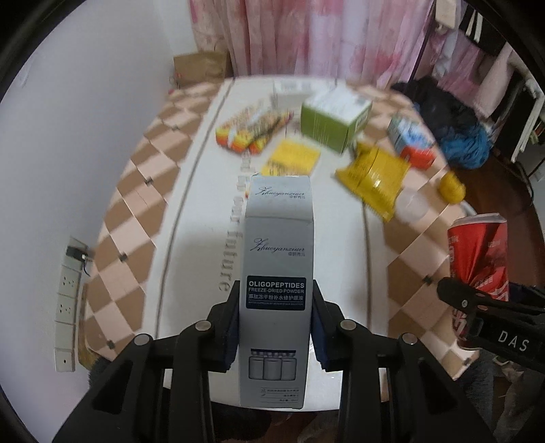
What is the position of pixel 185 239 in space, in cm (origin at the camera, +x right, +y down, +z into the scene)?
(-10.9, 1.0, 24.0)

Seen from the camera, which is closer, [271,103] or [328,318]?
[328,318]

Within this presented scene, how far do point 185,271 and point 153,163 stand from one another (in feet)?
0.670

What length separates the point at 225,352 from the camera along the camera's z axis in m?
0.065

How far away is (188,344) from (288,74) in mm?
1181

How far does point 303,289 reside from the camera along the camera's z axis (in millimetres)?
92

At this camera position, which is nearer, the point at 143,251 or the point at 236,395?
the point at 236,395

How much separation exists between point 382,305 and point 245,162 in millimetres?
253

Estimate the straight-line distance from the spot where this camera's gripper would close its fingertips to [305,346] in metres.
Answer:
0.051

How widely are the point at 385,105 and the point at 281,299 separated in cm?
44.4

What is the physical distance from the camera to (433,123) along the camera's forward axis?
65.0 centimetres

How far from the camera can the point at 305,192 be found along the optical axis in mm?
107

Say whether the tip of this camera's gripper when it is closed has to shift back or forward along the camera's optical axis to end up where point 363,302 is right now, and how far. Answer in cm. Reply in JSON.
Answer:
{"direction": "forward", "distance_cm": 7.1}

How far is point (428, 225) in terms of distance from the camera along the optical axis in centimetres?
23.0

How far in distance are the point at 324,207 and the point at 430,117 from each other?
90.4cm

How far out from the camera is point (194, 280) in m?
0.220

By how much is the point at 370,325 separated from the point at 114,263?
1.105 ft

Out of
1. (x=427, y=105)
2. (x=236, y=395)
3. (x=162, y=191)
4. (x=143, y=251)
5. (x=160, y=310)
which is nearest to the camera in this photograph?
(x=236, y=395)

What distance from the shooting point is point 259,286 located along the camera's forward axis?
0.093 meters

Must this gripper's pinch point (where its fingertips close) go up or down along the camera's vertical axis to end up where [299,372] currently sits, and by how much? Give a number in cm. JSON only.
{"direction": "down", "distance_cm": 3.2}

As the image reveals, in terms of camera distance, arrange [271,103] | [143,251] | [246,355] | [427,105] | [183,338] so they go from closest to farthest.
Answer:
[183,338] < [246,355] < [143,251] < [271,103] < [427,105]

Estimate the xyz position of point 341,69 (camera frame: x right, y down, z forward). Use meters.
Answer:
(0.320, -0.779, 0.745)

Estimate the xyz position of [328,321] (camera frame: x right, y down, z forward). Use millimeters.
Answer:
(22, 38, 79)

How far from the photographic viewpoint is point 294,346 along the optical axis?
3.40 inches

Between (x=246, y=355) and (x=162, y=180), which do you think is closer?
(x=246, y=355)

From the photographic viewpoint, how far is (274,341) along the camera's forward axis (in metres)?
0.087

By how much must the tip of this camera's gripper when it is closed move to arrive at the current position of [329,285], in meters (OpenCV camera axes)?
(0.059, 0.023, 0.081)
